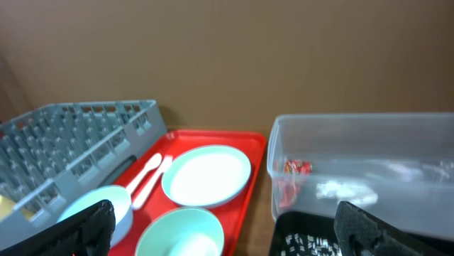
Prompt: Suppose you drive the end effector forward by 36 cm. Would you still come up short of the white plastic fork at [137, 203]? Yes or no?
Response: No.

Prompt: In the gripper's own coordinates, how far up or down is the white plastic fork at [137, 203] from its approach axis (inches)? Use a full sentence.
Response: In the gripper frame, the vertical correction needed to align with the white plastic fork at [137, 203] is 10 in down.

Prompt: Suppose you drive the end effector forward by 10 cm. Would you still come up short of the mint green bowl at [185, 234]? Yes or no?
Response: Yes.

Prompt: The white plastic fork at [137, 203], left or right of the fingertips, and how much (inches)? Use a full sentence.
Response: Measured sideways from the fingers, the position of the white plastic fork at [137, 203] is 7 in to the left.

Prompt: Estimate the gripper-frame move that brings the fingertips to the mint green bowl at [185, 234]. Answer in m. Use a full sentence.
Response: The fingertips will meet the mint green bowl at [185, 234] after a gripper-frame move of 0.06 m to the left, 0.23 m down and 0.19 m forward.

